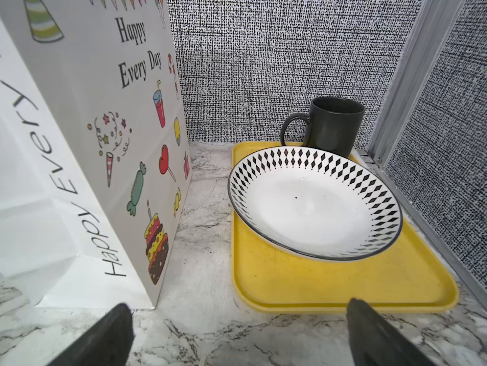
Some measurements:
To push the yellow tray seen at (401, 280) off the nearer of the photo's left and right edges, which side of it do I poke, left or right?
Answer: Left.
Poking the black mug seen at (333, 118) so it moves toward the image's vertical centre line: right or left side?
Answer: Right.
